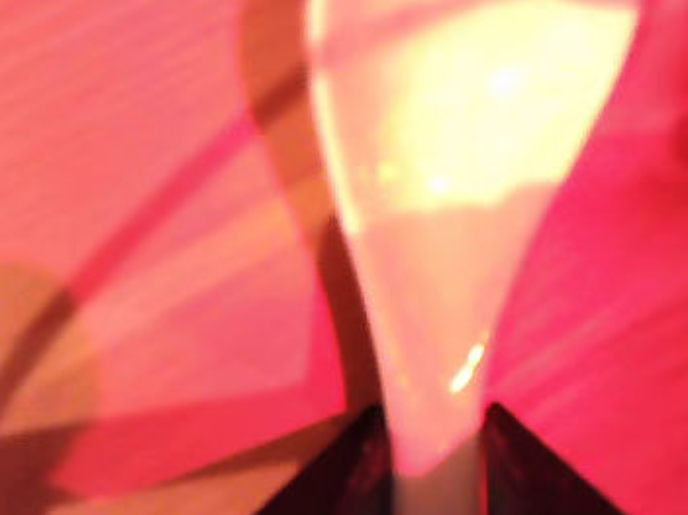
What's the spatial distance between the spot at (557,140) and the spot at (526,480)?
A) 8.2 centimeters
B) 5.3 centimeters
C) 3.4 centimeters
B)
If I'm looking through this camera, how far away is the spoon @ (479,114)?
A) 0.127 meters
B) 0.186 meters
A)
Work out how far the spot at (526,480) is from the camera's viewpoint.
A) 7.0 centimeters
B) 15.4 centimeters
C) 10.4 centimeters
C)
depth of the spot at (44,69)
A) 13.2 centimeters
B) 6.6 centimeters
A)
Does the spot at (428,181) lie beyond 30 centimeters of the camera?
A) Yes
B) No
B)
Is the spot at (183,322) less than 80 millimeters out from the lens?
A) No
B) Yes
A)
